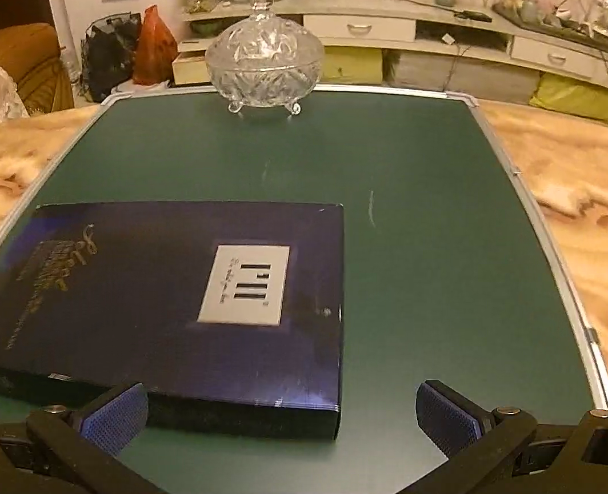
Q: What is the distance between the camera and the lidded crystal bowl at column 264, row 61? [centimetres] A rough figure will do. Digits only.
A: 47
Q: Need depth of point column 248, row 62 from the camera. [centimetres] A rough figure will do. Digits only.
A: 47
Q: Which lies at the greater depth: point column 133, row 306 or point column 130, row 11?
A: point column 130, row 11
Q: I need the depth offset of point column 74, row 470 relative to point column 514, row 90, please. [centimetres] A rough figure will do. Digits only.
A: -169
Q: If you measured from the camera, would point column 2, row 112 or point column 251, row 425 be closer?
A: point column 251, row 425
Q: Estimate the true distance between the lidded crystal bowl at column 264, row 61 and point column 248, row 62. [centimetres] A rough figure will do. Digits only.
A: 2
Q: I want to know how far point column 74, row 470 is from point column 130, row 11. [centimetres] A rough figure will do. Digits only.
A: 225
